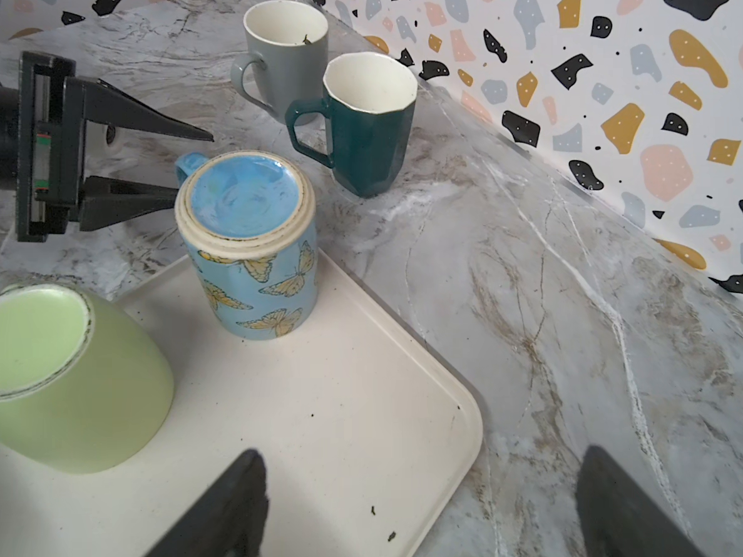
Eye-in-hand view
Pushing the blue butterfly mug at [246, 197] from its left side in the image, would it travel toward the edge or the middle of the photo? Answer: the middle
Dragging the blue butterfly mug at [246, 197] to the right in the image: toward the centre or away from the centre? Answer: toward the centre
